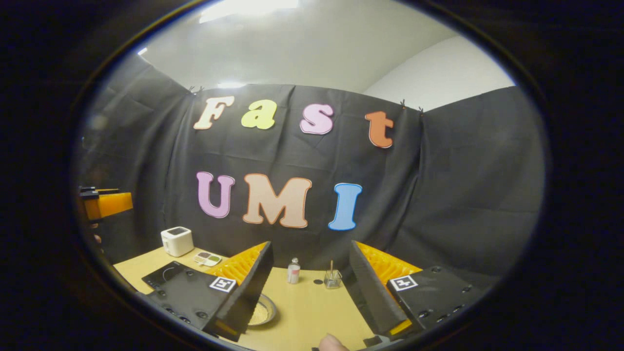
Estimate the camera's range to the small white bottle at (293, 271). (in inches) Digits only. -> 26
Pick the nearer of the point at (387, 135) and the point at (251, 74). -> point at (387, 135)
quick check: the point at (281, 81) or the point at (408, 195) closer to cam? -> point at (408, 195)
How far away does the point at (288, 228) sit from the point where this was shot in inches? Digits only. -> 34
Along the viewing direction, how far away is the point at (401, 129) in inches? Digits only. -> 37
